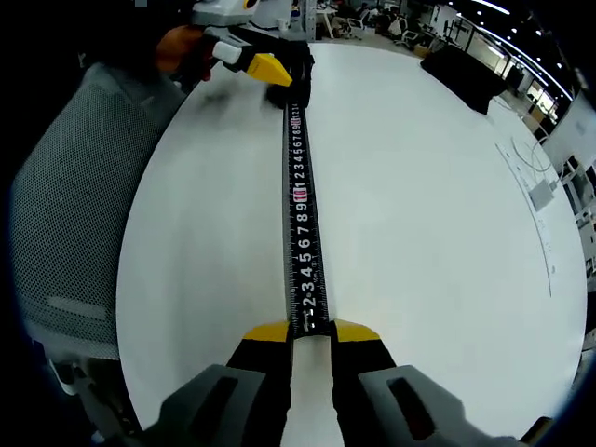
### In the actual world, the surface at (x=383, y=304) is how far from the surface at (x=434, y=358) (meters)?
0.071

### what's the real distance the surface at (x=367, y=112) to the blade @ (x=300, y=204)
Use meters.
0.172

### Tell me how far into the scene the blade @ (x=300, y=204) sits, measured from the camera. Use meters.
0.148

### What distance separates the surface at (x=265, y=290) from the surface at (x=411, y=95) (meters)?
0.364

### Estimate depth: the surface at (x=411, y=95). Use meters.
0.248

### Camera-to-surface at (x=220, y=245) range (meters)?
0.149

### What's the depth of the surface at (x=434, y=358) in this frame (meters)?
0.107

### The surface at (x=367, y=112) is how far from the camera (meters)?
0.216

